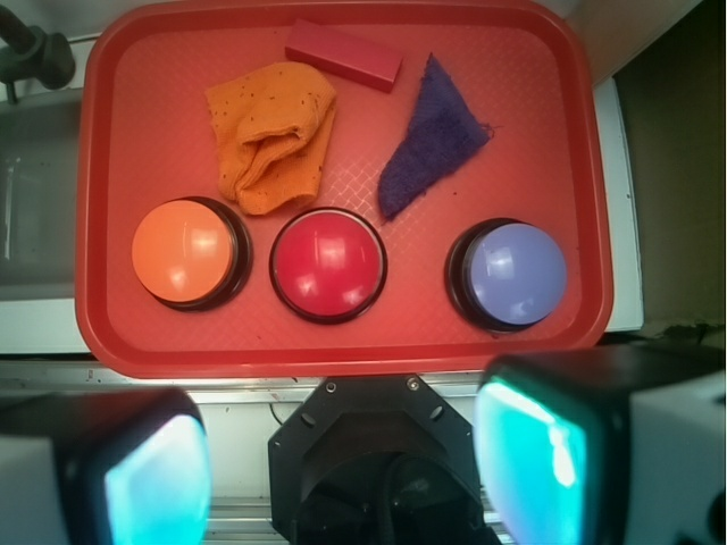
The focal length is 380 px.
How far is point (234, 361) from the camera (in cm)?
29.4
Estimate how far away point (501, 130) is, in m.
0.32
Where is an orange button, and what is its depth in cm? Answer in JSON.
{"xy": [187, 251], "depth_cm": 27.0}
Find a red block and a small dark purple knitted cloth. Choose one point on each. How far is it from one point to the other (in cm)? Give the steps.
Red block: pixel (343, 53), depth ~ 30.8 cm
Small dark purple knitted cloth: pixel (428, 139), depth ~ 31.3 cm
Offset across the image ~ 10.1 cm
Depth offset = 31.3 - 30.8 = 0.5 cm
Distance = sqrt(offset across the image**2 + depth offset**2) = sqrt(10.1**2 + 0.5**2) = 10.1 cm
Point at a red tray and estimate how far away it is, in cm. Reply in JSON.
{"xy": [125, 329], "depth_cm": 30.4}
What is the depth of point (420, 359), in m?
0.29
